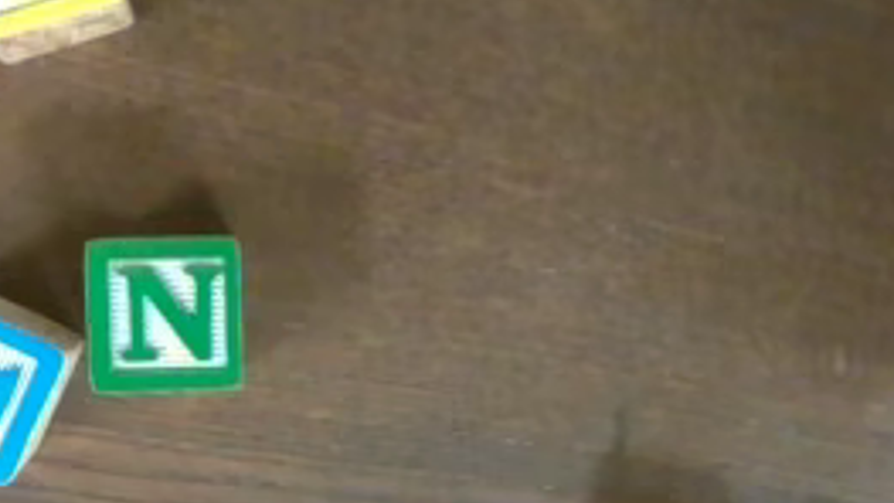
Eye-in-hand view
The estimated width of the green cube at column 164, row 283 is 1.2 in.
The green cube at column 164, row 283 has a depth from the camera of 8.5 in.
